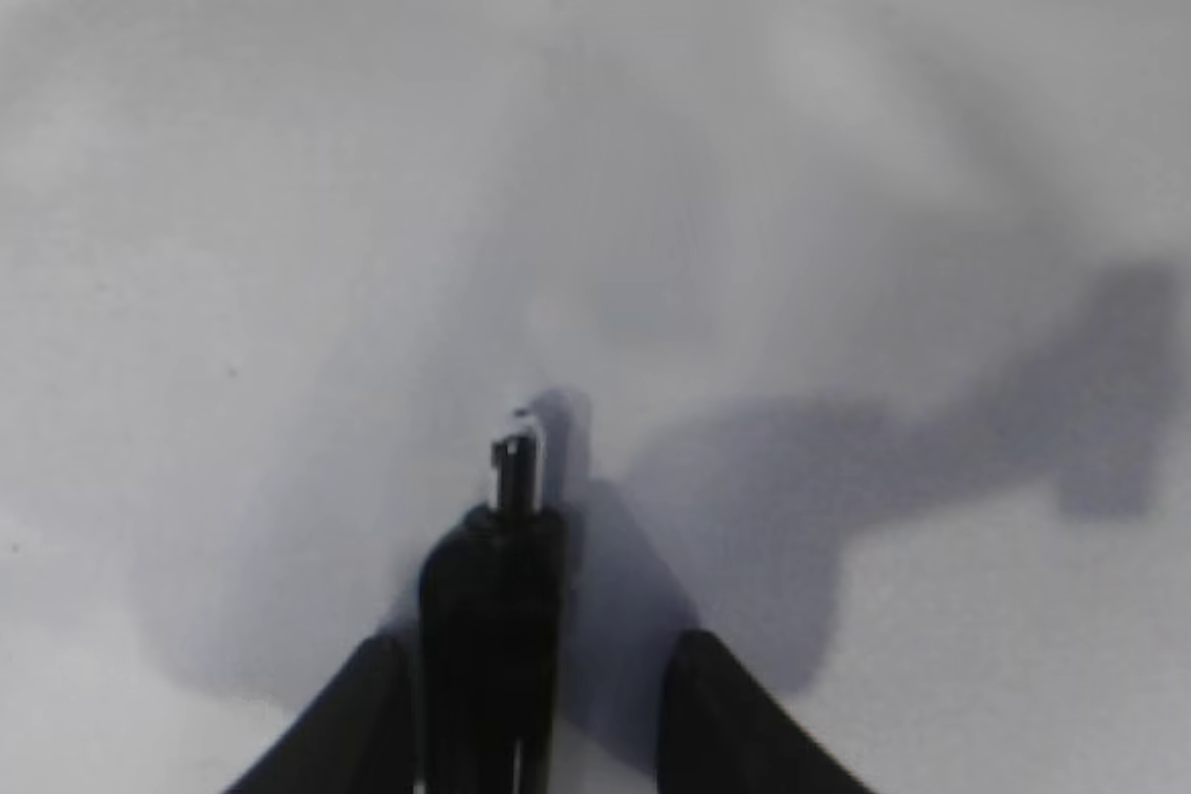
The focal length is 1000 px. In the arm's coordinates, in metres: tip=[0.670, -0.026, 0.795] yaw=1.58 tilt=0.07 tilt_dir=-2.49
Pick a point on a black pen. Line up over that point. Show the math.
Black pen: at (492, 719)
Spot straight below the gripper: (530, 662)
Offset right in the image ≈ -0.004 m
Offset up in the image ≈ 0.000 m
Image right, in the arm's axes = (cos(yaw), sin(yaw)) = (cos(1.58), sin(1.58)) = (-0.009, 1.000)
Image up, in the arm's axes = (-sin(yaw), cos(yaw)) = (-1.000, -0.009)
Move = offset right × image right + offset up × image up = -0.004 × (-0.009, 1.000) + 0.000 × (-1.000, -0.009) = (0.000, -0.004) m
Goal = tip + move = (0.670, -0.026) + (0.000, -0.004) = (0.670, -0.030) m
Distance to move = √(0.000² + (-0.004)²) = 0.004 m
Already lined up (within 0.02 m)? 0.004 < 0.02, so yes
